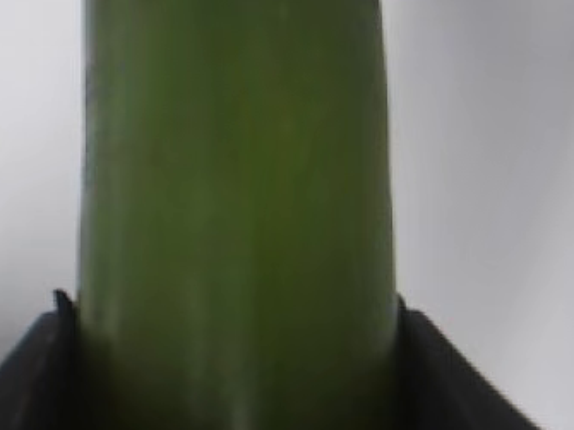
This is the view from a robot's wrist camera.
farther from camera (pixel <302, 57> vs pixel <549, 352>):
pixel <549, 352>
pixel <161, 98> distance from lens:
9.1 centimeters
pixel <564, 427> to pixel <161, 98> straight line:
22.8 centimeters
distance from pixel <461, 141> to pixel <285, 398>:
22.7 centimeters
sensor-to-pixel <461, 141> distance:
30.3 centimeters
closer: pixel <564, 427> or pixel <343, 281>:
pixel <343, 281>
depth to pixel <285, 398>:
8.9 centimeters
